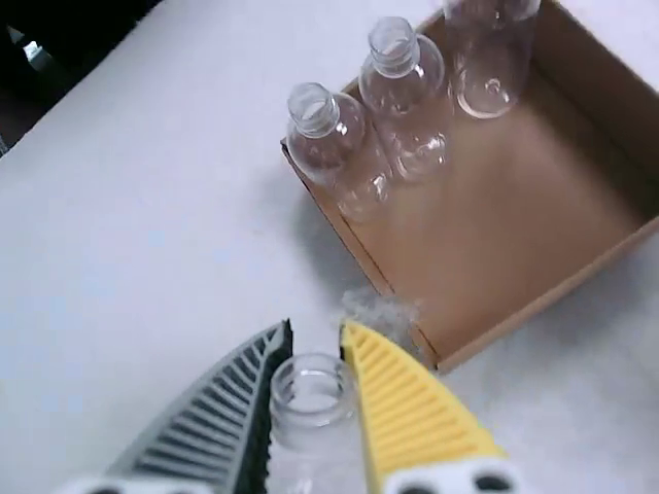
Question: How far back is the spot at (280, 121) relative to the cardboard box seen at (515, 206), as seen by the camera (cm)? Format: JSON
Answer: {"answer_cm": 5.7}

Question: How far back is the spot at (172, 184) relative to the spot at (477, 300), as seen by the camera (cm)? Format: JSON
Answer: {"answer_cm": 7.7}

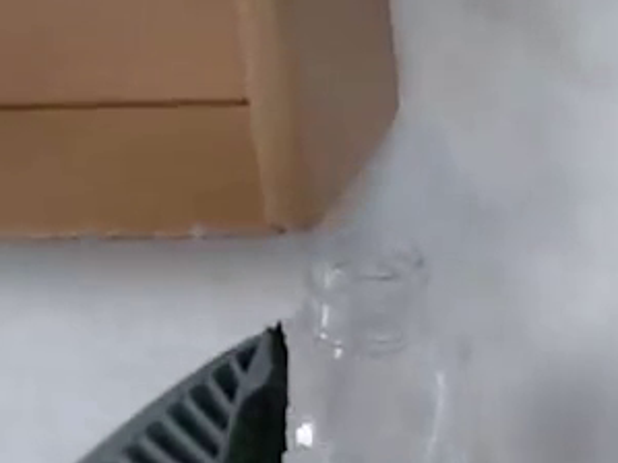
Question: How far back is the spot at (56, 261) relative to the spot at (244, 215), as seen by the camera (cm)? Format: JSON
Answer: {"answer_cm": 8.6}

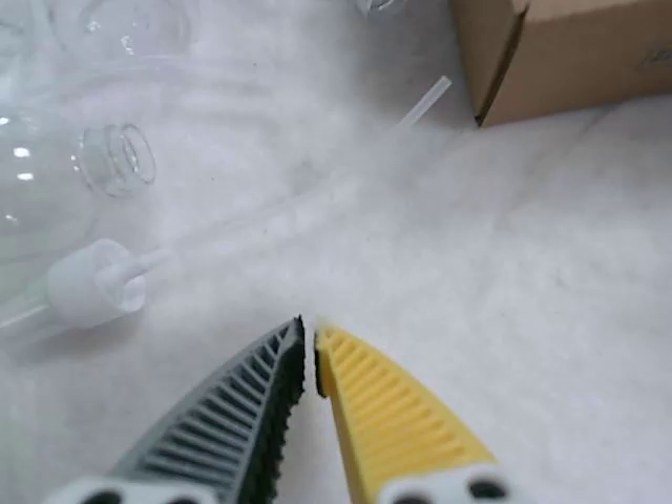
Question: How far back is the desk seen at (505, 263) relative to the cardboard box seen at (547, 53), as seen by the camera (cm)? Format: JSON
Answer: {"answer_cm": 3.6}

